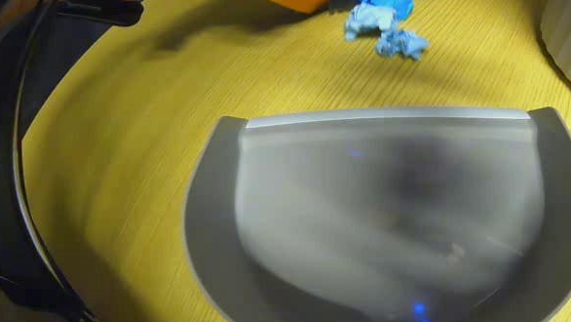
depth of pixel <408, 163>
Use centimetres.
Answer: 16.2 centimetres
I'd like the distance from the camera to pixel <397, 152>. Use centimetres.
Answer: 16.6 centimetres
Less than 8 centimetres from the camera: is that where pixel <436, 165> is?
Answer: no
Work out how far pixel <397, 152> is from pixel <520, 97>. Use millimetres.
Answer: 107 millimetres
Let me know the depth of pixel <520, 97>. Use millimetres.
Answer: 167 millimetres
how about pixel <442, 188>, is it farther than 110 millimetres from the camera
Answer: yes
